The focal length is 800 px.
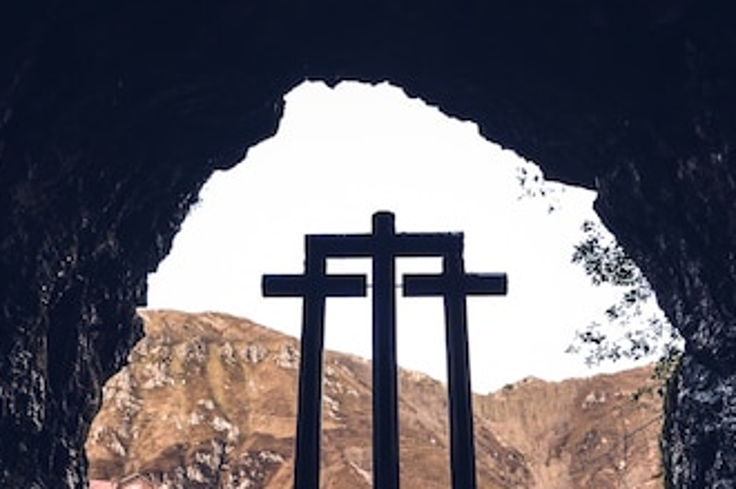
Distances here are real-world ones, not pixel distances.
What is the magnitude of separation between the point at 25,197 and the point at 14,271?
3.00ft

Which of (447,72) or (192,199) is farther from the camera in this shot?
(192,199)

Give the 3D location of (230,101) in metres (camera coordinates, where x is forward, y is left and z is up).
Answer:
(11.54, 1.93, 1.98)

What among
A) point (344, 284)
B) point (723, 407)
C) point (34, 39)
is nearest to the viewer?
point (34, 39)

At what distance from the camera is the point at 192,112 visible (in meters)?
11.3

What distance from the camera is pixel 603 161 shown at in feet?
38.3

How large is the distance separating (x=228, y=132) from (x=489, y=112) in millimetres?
4038

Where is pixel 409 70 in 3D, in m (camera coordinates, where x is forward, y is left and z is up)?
(11.98, -0.61, 2.52)

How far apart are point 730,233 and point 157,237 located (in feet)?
28.8

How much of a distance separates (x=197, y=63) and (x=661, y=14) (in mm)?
5476

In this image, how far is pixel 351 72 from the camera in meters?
12.2

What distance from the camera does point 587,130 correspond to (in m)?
11.3

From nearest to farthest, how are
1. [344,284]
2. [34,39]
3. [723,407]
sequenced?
[34,39] < [723,407] < [344,284]

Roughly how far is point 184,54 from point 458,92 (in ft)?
14.1

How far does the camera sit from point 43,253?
10.1 metres

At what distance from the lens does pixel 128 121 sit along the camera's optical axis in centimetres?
1041

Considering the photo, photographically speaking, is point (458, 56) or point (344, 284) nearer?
point (458, 56)

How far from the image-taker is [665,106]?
9.71 m

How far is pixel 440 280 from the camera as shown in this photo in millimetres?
14005

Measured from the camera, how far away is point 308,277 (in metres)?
13.9

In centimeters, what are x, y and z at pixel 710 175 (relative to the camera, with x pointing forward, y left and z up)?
(944, -403, 80)

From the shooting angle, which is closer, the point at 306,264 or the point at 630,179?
the point at 630,179

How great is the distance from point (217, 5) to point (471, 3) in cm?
298
